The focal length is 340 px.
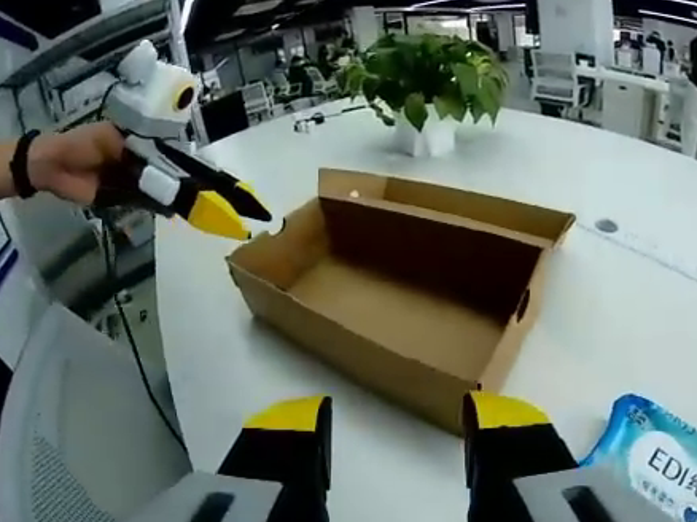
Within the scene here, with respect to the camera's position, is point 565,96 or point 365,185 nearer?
point 365,185

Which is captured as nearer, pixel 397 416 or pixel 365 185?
pixel 397 416

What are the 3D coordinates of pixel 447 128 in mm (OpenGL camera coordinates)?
(222, 307, -705)

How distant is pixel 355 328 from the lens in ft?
1.16

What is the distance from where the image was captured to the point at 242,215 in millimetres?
299

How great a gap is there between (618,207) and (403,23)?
6.52m

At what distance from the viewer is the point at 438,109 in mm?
591

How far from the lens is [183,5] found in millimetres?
3306

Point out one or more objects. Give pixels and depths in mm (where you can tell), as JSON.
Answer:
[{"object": "box", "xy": [395, 292], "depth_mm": 385}, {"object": "pack", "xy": [677, 486]}]

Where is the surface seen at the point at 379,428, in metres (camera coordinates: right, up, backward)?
(0.022, -0.141, -0.256)

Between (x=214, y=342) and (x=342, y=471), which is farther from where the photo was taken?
(x=214, y=342)

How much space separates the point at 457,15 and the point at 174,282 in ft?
21.92

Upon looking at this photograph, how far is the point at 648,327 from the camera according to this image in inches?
9.53

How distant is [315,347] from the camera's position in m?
0.32

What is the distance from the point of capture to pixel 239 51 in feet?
16.82

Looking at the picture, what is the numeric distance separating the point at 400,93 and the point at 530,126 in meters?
0.47

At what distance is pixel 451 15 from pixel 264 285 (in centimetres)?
676.6

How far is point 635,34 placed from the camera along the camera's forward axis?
2912 millimetres
